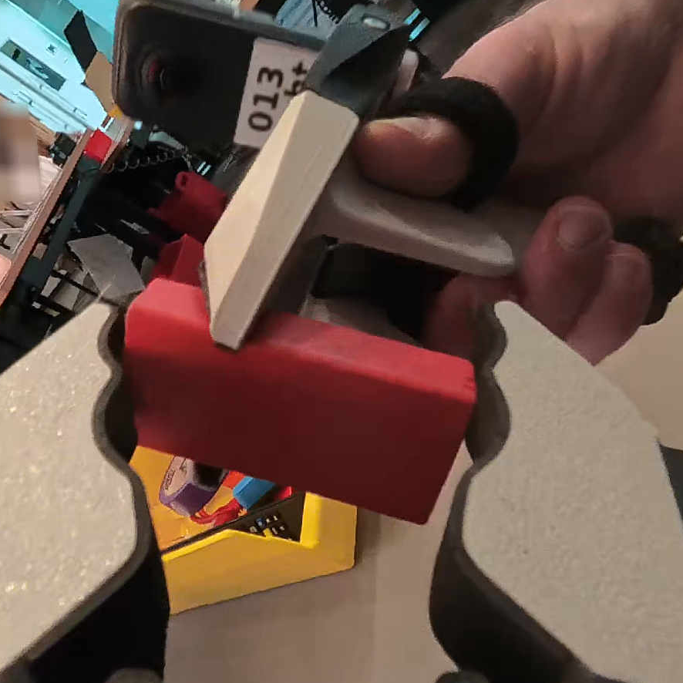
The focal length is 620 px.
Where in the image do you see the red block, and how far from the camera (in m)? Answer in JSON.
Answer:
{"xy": [284, 423], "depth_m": 0.111}

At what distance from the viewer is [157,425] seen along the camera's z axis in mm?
114

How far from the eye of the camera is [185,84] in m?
0.22

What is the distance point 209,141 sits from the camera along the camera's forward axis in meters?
0.23

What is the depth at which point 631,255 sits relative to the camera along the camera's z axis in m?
0.18

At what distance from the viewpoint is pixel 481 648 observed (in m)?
0.07

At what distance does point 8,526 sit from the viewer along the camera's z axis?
72mm

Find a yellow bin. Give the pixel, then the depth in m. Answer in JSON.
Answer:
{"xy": [267, 552], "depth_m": 0.363}

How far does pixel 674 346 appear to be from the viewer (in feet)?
1.03

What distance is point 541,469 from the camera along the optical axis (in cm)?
8.5

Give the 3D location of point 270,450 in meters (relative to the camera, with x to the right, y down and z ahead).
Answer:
(-0.014, 0.020, 0.114)
